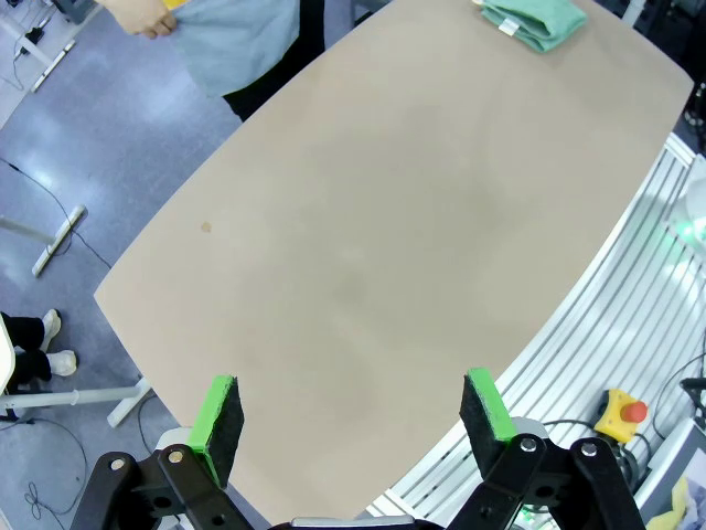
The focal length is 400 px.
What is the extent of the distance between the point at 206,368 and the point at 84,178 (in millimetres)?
1878

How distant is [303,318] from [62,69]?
302.4 cm

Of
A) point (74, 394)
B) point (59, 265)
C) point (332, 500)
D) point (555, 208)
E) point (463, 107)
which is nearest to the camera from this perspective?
point (332, 500)

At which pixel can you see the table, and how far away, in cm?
(365, 221), 60.4 cm

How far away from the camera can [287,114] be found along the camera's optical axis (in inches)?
26.22

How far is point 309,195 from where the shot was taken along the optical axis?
626 mm

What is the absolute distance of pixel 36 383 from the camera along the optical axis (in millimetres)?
1616

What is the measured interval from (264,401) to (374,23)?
717 millimetres

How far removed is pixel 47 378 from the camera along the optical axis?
1473 millimetres

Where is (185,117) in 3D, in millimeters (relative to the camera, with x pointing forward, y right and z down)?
(1779, -830, -771)

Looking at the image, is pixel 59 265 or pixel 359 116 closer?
pixel 359 116

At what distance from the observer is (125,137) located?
182.7 centimetres

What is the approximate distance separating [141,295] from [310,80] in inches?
19.36

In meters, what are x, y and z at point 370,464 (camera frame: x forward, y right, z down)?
(0.529, 0.026, 0.275)

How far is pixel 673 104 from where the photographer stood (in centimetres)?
56.7

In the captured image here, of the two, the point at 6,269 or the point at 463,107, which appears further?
the point at 6,269

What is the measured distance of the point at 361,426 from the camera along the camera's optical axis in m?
0.543

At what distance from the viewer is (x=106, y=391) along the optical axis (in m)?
1.300
